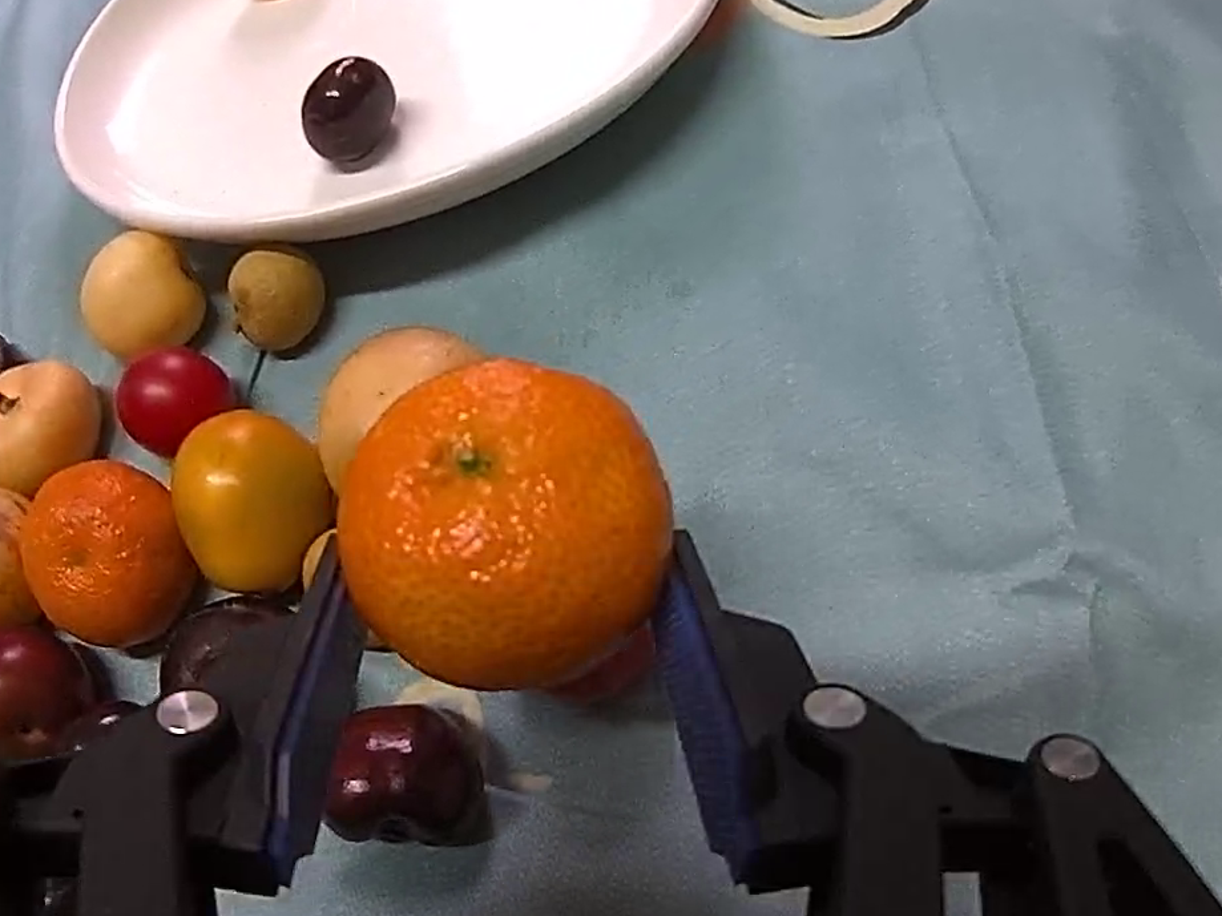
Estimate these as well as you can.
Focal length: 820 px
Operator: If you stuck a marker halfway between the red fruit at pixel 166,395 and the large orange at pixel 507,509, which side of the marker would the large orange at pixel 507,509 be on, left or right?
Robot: right
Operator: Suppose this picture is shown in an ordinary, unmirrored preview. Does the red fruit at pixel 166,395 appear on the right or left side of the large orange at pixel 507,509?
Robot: left
